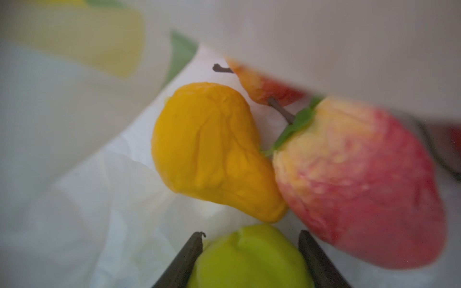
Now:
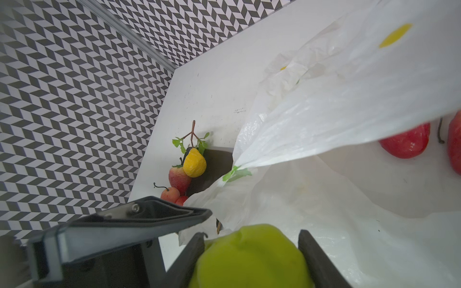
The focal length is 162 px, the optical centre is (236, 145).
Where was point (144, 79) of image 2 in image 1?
out of view
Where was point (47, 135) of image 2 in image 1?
out of view
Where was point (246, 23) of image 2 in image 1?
out of view
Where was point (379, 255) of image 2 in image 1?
out of view
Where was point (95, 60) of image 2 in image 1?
out of view
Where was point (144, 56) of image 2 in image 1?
out of view
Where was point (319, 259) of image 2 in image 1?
on the gripper
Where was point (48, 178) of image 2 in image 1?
out of view
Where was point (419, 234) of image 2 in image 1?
out of view
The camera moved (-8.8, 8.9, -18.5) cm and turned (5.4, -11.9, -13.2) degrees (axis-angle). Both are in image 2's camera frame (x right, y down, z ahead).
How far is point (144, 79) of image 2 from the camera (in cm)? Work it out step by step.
In image 1: out of view, so can't triangulate
Estimated depth ≈ 72.5 cm
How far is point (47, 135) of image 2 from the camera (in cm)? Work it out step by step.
In image 1: out of view, so can't triangulate
Estimated depth ≈ 51.2 cm
